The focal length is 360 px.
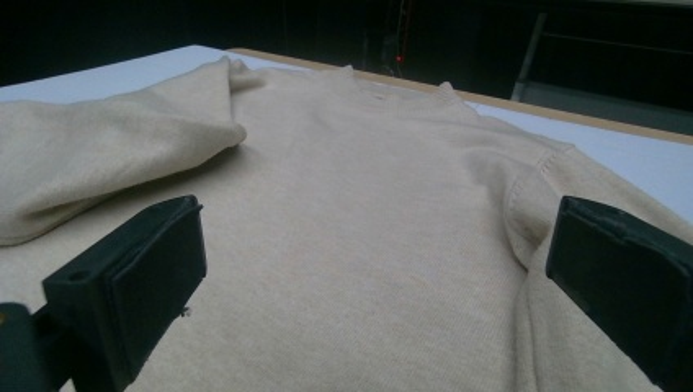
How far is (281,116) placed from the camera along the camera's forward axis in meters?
0.37

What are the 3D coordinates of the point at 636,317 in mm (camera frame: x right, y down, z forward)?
(55, 23, 67)

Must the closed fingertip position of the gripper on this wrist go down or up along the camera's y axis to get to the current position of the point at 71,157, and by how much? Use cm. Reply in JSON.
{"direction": "up", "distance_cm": 3.2}

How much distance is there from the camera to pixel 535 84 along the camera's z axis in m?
1.50

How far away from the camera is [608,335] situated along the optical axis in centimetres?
7.3

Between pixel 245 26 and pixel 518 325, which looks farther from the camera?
pixel 245 26

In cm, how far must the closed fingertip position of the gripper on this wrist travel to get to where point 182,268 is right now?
5.7

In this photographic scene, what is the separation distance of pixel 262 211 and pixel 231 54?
1.487ft

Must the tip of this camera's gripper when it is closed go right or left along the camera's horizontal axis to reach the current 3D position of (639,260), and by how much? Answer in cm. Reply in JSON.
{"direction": "right", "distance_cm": 4.6}

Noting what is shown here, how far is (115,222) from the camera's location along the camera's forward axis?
0.22m

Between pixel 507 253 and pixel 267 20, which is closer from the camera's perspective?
pixel 507 253

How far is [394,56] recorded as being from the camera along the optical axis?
1.89 meters

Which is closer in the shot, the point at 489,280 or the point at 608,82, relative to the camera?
the point at 489,280

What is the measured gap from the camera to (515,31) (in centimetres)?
142.1

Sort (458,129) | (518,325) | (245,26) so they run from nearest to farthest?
(518,325), (458,129), (245,26)

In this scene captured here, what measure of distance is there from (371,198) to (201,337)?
0.462 feet

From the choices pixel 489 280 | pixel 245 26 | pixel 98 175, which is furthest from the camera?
pixel 245 26

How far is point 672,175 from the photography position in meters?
0.30

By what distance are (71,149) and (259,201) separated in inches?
5.35

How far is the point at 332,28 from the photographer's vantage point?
57.87 inches

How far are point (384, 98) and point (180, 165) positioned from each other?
9.68 inches

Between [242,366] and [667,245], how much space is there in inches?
5.83

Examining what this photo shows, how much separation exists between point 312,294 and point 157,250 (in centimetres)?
12.2

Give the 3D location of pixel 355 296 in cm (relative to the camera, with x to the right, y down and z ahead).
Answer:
(0.5, 5.2, 18.2)

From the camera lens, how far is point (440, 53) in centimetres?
166.1

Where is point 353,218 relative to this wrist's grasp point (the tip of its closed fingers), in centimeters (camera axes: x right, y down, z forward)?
(-0.4, 0.8, 12.4)

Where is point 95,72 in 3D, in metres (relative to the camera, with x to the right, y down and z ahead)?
(-0.347, -0.171, 0.488)
